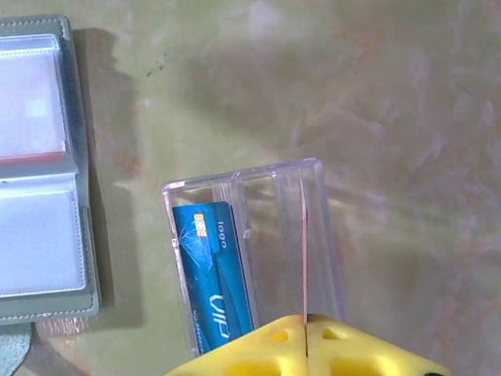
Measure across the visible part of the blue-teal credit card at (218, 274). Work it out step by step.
Physical size ≈ 2.6 cm
Opposite edges: (187, 280), (242, 270)
Size in pixels = √((242 − 187)² + (280 − 270)²) = 56 px
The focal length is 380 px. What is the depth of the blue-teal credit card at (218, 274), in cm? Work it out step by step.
Distance from the camera = focal length × physical size ÷ size in pixels = 380 × 2.6 ÷ 56 = 17.6 cm
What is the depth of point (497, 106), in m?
0.207
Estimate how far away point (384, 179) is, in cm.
20.8
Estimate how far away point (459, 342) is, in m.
0.212
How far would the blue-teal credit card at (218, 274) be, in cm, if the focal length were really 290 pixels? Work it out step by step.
Distance from the camera = focal length × physical size ÷ size in pixels = 290 × 2.6 ÷ 56 = 13.5 cm
